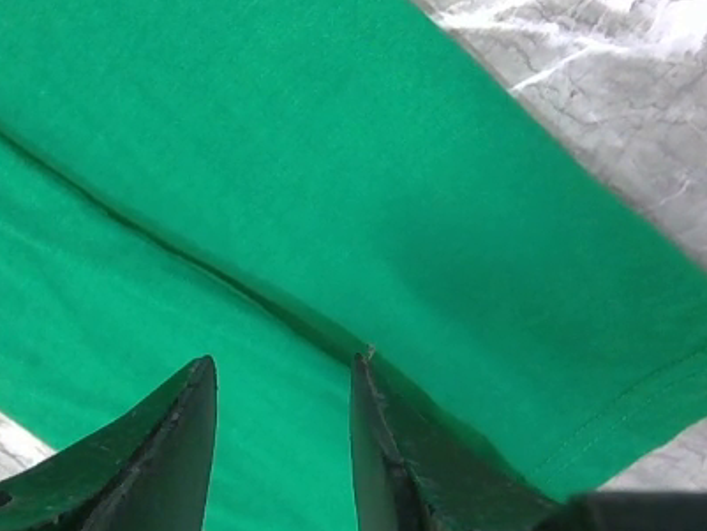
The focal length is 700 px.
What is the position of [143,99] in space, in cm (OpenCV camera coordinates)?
(-6.0, -4.7, 19.4)

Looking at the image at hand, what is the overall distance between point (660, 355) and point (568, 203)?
5.8 cm

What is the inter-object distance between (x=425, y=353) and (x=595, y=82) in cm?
9.4

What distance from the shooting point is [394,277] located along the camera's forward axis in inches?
8.37

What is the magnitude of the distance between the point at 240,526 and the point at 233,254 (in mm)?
120

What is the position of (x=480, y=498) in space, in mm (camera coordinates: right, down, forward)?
(14, 26, 77)

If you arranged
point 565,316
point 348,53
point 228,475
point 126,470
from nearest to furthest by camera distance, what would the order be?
point 126,470 < point 348,53 < point 565,316 < point 228,475

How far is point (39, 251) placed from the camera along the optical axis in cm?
21.9

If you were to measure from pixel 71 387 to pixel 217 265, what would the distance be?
0.079 m

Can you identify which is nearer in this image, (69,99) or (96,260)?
(69,99)

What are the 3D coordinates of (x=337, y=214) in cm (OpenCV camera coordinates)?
(-0.5, -1.5, 20.5)

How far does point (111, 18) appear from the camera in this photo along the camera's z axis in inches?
7.24

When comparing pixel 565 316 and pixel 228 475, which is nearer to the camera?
pixel 565 316

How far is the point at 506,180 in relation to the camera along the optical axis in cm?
19.5

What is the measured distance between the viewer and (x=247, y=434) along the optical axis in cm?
24.7

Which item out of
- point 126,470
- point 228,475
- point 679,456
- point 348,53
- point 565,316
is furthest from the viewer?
point 228,475

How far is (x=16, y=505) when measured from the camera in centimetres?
7.0

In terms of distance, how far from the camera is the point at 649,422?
226mm

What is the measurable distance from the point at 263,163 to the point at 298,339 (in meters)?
0.060

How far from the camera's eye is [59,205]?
21.1 cm

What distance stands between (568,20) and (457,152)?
42mm

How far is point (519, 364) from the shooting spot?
222 millimetres
